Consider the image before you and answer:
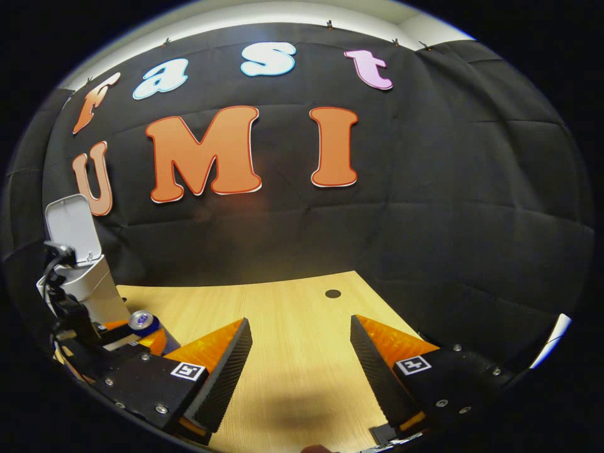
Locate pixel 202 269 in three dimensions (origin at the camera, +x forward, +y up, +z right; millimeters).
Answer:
(624, -169, -347)

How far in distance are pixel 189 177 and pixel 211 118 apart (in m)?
0.220

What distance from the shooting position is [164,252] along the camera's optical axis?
0.570 metres

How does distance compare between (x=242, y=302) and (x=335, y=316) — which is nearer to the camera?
(x=335, y=316)

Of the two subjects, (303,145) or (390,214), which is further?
(390,214)

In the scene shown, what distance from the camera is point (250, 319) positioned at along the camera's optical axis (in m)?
0.492

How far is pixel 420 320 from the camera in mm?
747

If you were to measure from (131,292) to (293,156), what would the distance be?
0.851m

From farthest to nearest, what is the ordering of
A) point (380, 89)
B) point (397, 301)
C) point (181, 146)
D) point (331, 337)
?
1. point (397, 301)
2. point (380, 89)
3. point (181, 146)
4. point (331, 337)

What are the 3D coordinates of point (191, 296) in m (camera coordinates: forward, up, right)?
(0.582, -0.275, -0.382)

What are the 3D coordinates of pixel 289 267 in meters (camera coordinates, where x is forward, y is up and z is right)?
(0.705, -0.168, -0.046)

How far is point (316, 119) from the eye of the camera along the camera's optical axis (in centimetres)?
57.0

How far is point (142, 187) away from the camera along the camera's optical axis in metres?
0.486

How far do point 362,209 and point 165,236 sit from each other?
69.4 cm

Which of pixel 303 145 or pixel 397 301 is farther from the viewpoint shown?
pixel 397 301

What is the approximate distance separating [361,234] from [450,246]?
379 mm

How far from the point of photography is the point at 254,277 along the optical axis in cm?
68.4

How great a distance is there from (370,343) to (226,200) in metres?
0.574

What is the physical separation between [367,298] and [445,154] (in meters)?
0.676

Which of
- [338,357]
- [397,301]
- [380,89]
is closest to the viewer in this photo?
[338,357]

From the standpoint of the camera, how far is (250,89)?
497 mm

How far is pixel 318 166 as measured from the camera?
0.618m

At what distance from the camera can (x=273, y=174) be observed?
0.589 meters
